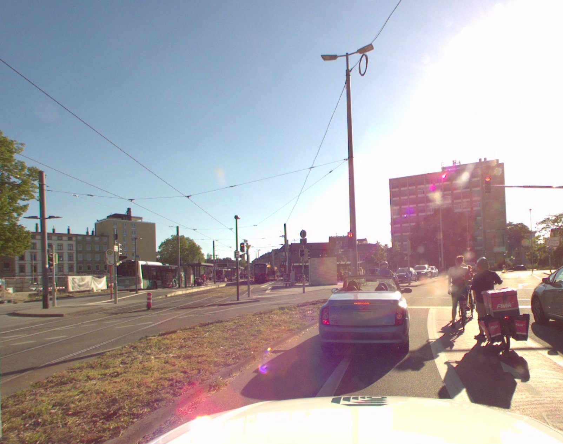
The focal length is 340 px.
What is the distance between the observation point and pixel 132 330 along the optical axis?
10.9 meters

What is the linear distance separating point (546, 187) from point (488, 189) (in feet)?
9.57

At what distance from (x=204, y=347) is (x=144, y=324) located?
638cm

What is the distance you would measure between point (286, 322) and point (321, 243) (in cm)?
6412

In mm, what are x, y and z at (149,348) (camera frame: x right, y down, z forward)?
(-2450, 2443, 7007)

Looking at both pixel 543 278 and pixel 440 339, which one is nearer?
pixel 440 339

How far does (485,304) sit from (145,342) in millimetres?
7033

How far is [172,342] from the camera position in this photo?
288 inches

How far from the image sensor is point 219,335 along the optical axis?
7431mm

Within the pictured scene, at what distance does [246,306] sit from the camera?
16.4 metres

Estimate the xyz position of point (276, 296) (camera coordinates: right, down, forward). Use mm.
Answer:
(-162, 4722, 21745)

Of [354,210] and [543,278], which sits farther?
[354,210]

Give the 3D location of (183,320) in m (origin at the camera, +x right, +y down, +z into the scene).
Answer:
(-3.29, 3.44, 12.58)

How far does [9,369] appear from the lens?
274 inches

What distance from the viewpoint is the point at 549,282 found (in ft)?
22.9

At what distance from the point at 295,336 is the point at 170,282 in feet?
132

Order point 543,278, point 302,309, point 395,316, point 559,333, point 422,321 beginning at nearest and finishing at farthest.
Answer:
1. point 395,316
2. point 559,333
3. point 543,278
4. point 422,321
5. point 302,309

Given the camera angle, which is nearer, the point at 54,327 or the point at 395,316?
the point at 395,316

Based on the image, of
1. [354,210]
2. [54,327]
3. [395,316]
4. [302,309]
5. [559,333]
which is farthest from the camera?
[354,210]

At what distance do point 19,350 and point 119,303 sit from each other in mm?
15034

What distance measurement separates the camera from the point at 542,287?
24.3 feet

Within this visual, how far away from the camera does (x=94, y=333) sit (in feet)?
35.5

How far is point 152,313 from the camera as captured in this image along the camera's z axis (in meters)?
16.0
